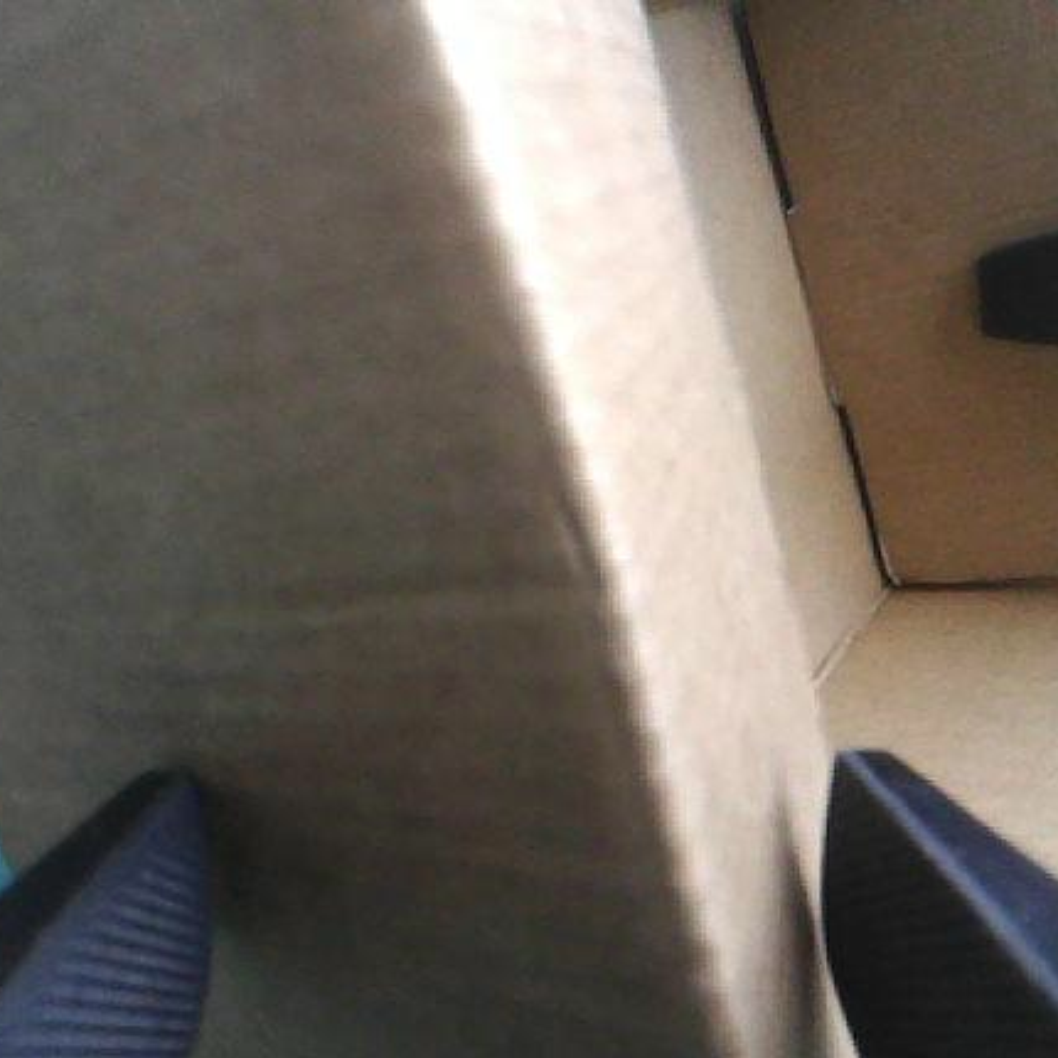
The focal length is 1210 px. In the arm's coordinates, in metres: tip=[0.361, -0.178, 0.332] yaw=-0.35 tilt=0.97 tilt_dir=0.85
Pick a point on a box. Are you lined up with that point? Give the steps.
Box: at (343, 412)
Going straight down, the gripper lands at: (521, 849)
Offset right in the picture ≈ -0.033 m
Offset up in the picture ≈ 0.019 m
Picture right, in the arm's axes = (cos(yaw), sin(yaw)) = (cos(-0.35), sin(-0.35)) = (0.939, -0.343)
Picture up, in the arm's axes = (-sin(yaw), cos(yaw)) = (0.343, 0.939)
Move = offset right × picture right + offset up × picture up = -0.033 × (0.939, -0.343) + 0.019 × (0.343, 0.939) = (-0.024, 0.029) m
New position = tip + move = (0.361, -0.178) + (-0.024, 0.029) = (0.337, -0.149) m
Length of the move = √((-0.024)² + 0.029²) = 0.038 m
Lined up (within 0.02 m)? 0.038 ≥ 0.02, so no
